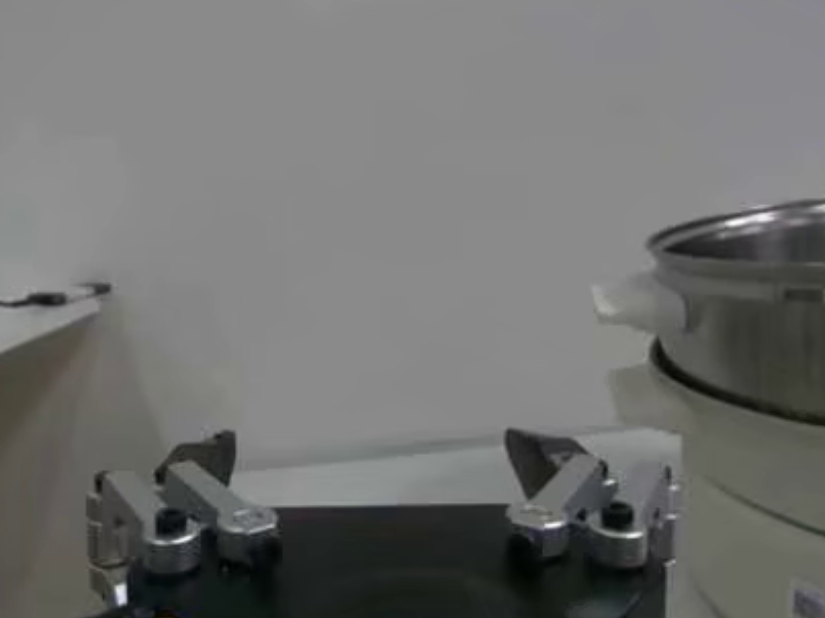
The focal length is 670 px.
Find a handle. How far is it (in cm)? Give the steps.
Position in the image: (639, 303)
Endpoints: (594, 303), (684, 303)
Apparent size = 684 - 594 = 90 px
True size ≈ 4.8 cm
Depth = focal length × true size / apparent size = 670 × 4.8 / 90 = 35.7 cm
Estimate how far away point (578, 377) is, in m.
0.675
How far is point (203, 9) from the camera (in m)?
0.672
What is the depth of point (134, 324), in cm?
73.0
